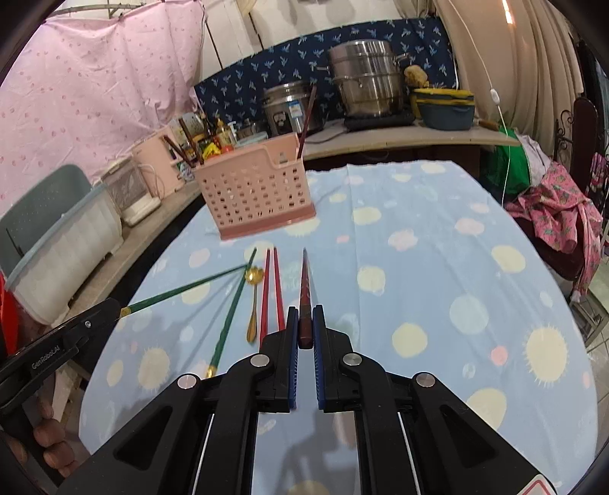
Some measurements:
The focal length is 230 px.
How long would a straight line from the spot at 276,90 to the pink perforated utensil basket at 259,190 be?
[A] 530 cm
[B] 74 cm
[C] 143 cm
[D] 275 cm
[B]

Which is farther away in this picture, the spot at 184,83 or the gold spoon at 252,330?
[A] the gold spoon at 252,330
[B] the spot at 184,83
[B]

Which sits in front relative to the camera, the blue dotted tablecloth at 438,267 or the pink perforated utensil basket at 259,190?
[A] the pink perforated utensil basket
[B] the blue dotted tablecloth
[B]

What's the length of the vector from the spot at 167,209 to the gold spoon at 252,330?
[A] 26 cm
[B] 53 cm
[B]

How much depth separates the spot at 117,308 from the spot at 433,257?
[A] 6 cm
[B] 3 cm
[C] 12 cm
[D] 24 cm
[C]

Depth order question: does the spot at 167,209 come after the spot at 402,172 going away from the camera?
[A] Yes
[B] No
[A]

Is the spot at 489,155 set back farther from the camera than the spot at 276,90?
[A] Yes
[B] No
[B]

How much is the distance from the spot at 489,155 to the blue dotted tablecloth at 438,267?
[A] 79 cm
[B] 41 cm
[A]

